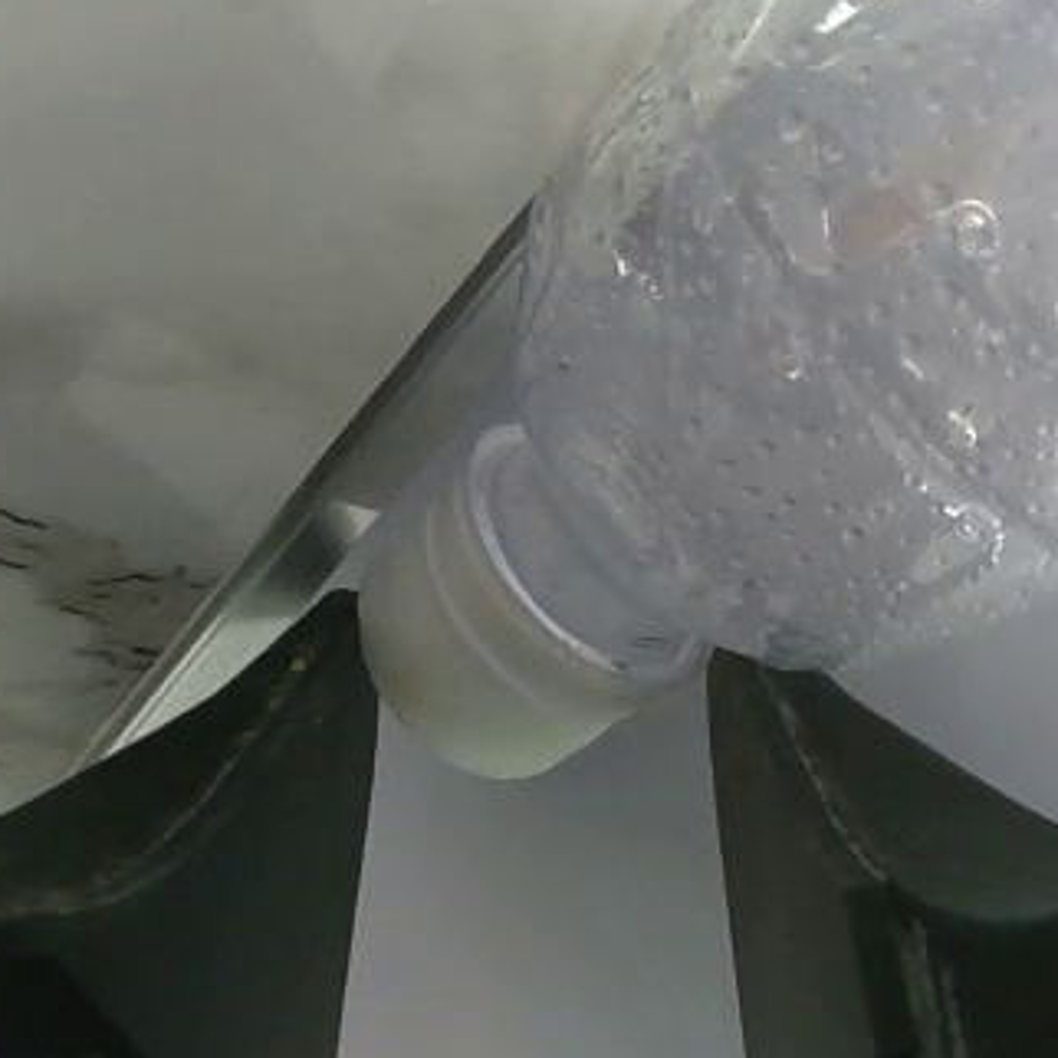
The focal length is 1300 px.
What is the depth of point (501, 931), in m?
0.150
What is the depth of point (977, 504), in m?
0.094
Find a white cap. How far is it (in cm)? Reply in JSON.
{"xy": [471, 665], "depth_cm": 11.7}
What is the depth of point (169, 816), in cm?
8.3
